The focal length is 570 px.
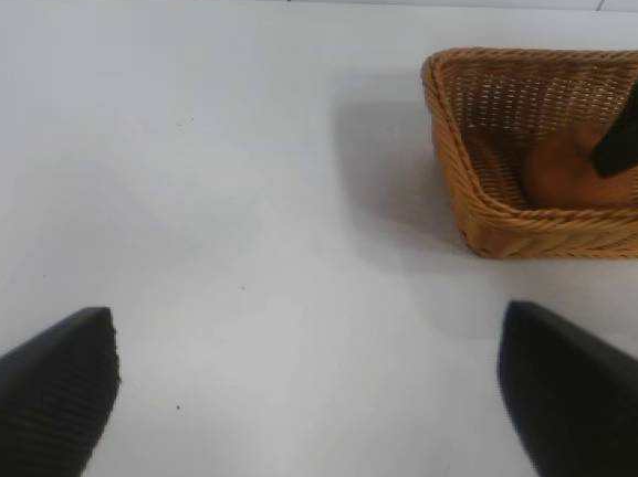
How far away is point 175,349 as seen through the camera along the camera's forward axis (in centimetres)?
39.4

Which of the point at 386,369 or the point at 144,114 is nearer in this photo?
the point at 386,369

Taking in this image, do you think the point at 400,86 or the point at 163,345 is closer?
the point at 163,345

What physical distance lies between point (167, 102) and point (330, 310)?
27.1 centimetres

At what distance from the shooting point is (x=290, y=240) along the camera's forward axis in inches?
18.14

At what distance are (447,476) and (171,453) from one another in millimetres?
169

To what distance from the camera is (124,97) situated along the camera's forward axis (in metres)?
0.545

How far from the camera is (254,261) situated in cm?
44.5

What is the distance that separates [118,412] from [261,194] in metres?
0.207

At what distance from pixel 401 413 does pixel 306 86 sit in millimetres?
344

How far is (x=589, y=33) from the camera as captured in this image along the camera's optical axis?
27.12 inches

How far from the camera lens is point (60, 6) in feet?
2.047

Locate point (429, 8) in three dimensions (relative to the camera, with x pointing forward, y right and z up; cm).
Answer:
(69.2, 13.4, 28.1)

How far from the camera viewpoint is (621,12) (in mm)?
727

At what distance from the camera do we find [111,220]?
45.6 cm

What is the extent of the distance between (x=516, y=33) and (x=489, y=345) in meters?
0.426

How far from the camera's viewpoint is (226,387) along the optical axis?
38.1 cm

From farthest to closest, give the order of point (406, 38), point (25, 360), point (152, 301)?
point (406, 38), point (152, 301), point (25, 360)

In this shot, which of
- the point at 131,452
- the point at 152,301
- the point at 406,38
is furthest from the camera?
the point at 406,38

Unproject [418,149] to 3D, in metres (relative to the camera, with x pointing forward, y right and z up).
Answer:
(0.540, 0.094, 0.084)

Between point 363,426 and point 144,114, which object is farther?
point 144,114

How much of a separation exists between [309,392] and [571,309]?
214 mm

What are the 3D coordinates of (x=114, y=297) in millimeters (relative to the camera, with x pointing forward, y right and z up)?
(415, -148, -43)
